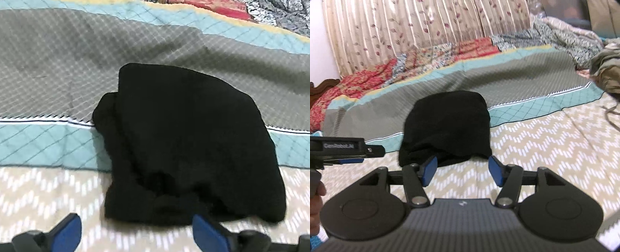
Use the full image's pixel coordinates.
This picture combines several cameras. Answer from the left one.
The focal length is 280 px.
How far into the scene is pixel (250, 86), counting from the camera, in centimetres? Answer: ~52 centimetres
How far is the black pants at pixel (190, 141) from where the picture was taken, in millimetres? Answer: ~281 millimetres
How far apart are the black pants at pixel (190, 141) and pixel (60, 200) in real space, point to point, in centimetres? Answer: ~15 centimetres
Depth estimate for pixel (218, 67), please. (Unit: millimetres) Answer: ~509 millimetres
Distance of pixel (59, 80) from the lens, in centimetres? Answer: ~43 centimetres
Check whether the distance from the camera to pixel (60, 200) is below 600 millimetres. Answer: yes
